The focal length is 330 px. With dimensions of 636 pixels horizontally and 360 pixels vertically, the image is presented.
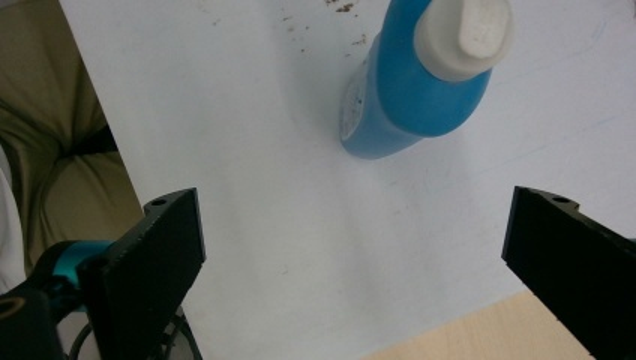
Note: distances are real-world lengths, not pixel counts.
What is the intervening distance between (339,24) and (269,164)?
0.474 ft

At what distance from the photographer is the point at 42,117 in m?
0.42

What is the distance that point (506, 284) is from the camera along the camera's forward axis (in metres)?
0.32

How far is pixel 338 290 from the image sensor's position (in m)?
0.30

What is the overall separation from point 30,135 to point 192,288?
1.019ft

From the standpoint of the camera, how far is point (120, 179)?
423 millimetres

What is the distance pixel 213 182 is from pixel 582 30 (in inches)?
15.04

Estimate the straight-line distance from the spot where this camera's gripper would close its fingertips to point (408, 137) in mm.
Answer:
70

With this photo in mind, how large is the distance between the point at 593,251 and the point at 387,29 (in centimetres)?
11.1

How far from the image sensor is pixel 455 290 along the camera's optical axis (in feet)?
1.02

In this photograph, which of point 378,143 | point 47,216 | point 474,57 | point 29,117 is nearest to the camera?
point 474,57

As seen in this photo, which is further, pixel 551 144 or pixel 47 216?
pixel 47 216

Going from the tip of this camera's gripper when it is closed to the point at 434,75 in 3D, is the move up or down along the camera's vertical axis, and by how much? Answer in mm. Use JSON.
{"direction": "up", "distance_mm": 47}

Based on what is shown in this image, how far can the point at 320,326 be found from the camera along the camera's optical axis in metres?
0.30

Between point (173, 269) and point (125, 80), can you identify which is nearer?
point (173, 269)

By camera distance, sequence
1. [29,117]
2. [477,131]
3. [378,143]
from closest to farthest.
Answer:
[378,143] → [477,131] → [29,117]

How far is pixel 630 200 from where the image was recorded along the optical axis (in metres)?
0.32

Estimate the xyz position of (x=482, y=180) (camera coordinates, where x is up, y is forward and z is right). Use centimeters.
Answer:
(-0.1, 31.2, 15.8)

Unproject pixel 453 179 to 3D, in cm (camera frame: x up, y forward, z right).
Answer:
(0.0, 31.0, 13.0)

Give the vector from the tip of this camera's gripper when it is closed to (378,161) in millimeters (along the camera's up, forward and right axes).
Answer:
(24, 193, 48)

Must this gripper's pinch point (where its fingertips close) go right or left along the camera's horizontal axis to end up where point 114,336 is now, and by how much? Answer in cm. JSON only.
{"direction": "left", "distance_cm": 4.6}

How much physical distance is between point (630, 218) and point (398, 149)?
0.934 ft

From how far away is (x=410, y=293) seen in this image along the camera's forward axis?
1.015ft

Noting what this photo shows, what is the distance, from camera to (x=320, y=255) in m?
0.30

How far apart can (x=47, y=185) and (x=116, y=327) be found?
458 mm

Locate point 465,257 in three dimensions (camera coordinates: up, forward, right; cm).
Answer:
(-7.5, 31.3, 14.3)

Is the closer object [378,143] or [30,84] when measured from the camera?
[378,143]
